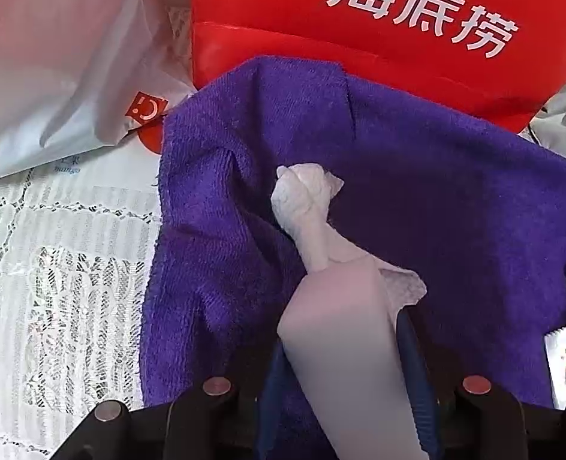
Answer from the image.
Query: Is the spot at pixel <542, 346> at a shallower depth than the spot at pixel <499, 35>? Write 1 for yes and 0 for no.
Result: 0
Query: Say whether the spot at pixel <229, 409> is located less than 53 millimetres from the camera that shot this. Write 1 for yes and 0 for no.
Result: 0
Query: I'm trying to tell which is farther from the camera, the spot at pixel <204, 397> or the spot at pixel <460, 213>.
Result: the spot at pixel <460, 213>
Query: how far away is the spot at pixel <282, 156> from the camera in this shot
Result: 189 millimetres
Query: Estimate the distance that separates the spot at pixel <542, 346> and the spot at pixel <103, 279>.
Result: 250 millimetres
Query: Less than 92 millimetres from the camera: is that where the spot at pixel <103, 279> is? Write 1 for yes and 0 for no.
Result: 0
